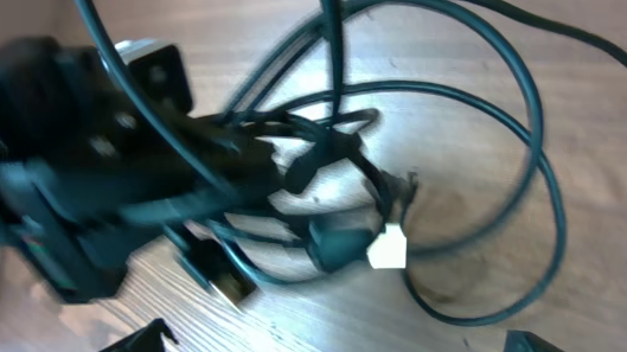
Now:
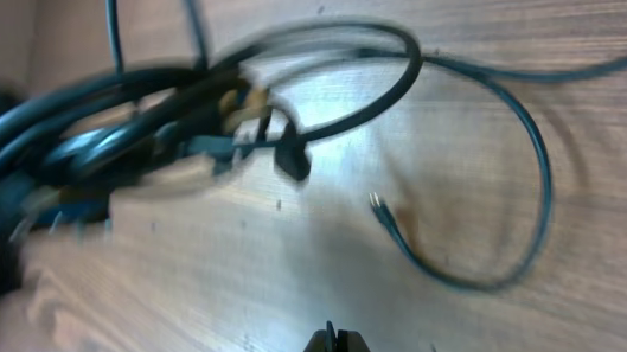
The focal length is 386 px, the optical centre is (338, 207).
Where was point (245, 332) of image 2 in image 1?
[272, 321]
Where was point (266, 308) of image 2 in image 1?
[296, 297]
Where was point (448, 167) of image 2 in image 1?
[488, 173]
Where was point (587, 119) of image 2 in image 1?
[622, 138]
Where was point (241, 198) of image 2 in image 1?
hidden
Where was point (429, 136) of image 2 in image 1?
[471, 144]
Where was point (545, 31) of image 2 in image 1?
[587, 55]
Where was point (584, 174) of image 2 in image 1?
[617, 187]
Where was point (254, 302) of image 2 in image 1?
[283, 291]
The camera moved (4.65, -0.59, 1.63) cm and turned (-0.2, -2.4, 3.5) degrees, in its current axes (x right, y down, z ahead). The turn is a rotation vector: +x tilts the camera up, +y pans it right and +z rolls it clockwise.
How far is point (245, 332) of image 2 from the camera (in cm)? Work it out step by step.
Same point in image 1: (272, 321)
Lens distortion: small
Corrected for the turn = (272, 321) rotated by (0.2, 2.4, -3.5) degrees = (296, 322)
Shift in x = 296 - 245 = 51 px
Pixels from centre = 296 - 338 = -42 px
Depth = (focal length · move right - pixels from centre · move ahead) / shift = (386 · 4.65 - (-42) · 1.63) / 51 = (1794.9 - (-68.46)) / 51 = 1863.36 / 51 = 36.5 cm
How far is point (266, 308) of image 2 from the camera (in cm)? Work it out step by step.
Same point in image 1: (296, 297)
Lens distortion: small
Corrected for the turn = (296, 297) rotated by (0.2, 2.4, -3.5) degrees = (318, 297)
Shift in x = 318 - 266 = 52 px
Pixels from centre = 318 - 338 = -20 px
Depth = (focal length · move right - pixels from centre · move ahead) / shift = (386 · 4.65 - (-20) · 1.63) / 52 = (1794.9 - (-32.6)) / 52 = 1827.5 / 52 = 35.1 cm
